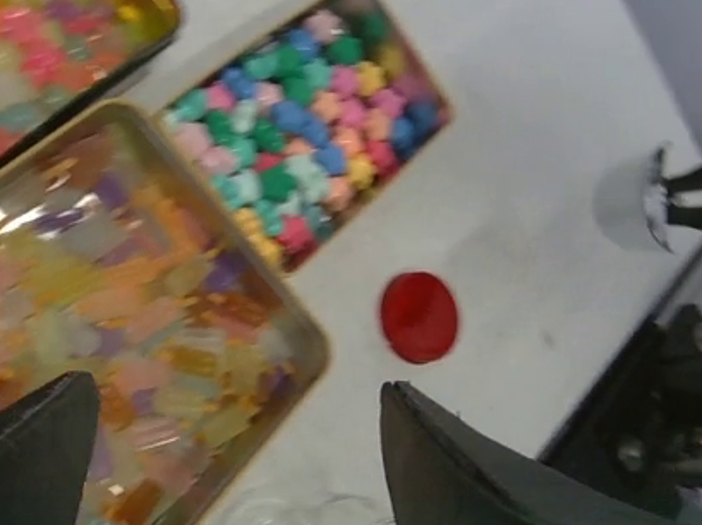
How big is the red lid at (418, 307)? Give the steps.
Actual span ≈ 6.2 cm
Endpoints: (418, 271), (418, 362)
Span in pixels = 362 - 271 = 91 px
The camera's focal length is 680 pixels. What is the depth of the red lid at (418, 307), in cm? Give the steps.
Depth = focal length * actual span / span in pixels = 680 * 6.2 / 91 = 46.3 cm
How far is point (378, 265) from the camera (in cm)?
46.4
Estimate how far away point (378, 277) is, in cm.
46.2
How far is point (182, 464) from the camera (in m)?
0.361
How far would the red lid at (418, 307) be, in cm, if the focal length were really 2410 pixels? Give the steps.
Depth = focal length * actual span / span in pixels = 2410 * 6.2 / 91 = 164.2 cm
